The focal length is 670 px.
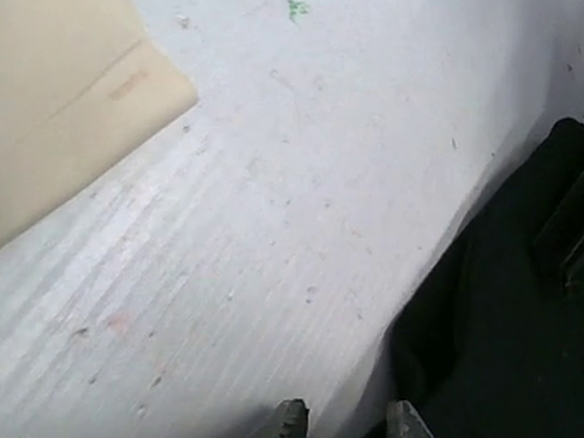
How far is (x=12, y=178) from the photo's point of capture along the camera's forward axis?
0.11m

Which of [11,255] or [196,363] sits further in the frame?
[196,363]

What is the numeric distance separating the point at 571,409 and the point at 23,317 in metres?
0.20

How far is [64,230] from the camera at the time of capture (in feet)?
0.39

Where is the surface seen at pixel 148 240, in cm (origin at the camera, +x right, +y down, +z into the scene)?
(-2.6, 0.4, 13.0)

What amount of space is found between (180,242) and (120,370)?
27 millimetres

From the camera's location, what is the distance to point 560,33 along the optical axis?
0.873 ft

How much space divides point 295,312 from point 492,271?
84mm

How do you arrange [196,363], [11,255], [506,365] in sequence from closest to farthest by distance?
[11,255]
[196,363]
[506,365]

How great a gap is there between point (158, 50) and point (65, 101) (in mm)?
23

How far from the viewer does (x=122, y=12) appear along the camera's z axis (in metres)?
0.13

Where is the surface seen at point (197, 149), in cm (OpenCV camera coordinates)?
(-1.8, -1.3, 14.0)

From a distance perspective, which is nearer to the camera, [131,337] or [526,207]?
[131,337]

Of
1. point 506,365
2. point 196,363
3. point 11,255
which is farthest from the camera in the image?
point 506,365

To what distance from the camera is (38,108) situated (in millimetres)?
113

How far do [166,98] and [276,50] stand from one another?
1.47 inches

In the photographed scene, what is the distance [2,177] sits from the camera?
107 mm

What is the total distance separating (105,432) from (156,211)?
0.136ft

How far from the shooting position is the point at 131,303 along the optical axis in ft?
0.41

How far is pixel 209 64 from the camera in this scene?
0.14 metres

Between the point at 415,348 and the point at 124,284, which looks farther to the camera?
the point at 415,348

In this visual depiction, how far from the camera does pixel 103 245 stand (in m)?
0.12

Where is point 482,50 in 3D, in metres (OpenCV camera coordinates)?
(0.063, -0.056, 0.222)
